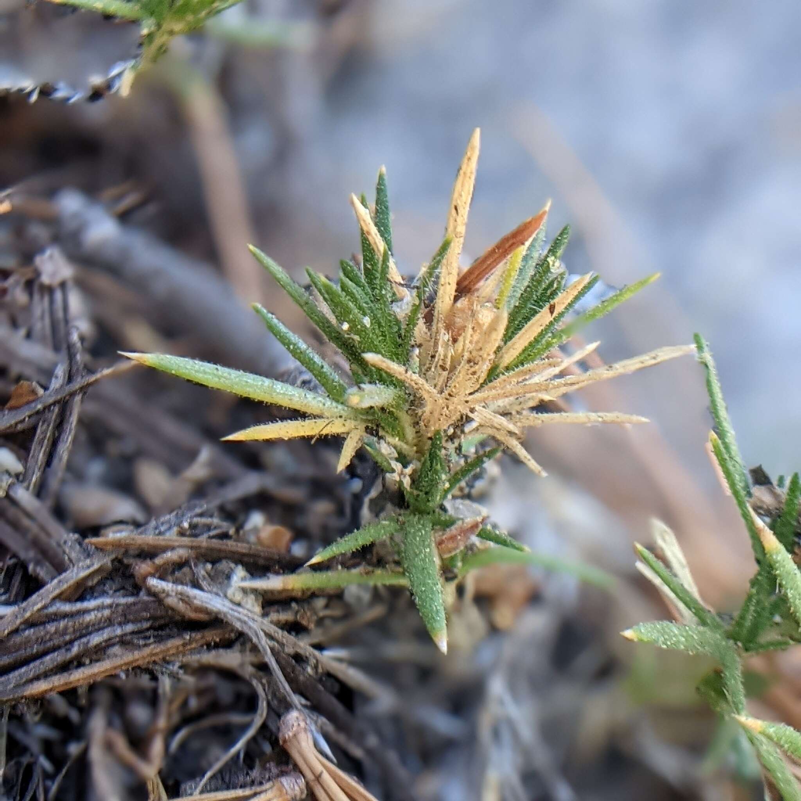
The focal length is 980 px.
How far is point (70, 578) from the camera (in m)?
0.045
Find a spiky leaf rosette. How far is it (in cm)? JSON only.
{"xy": [431, 374], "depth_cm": 4.2}
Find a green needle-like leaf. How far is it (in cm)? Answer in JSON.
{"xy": [245, 384], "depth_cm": 3.9}
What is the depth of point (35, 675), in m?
0.043
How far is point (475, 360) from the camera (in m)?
0.041
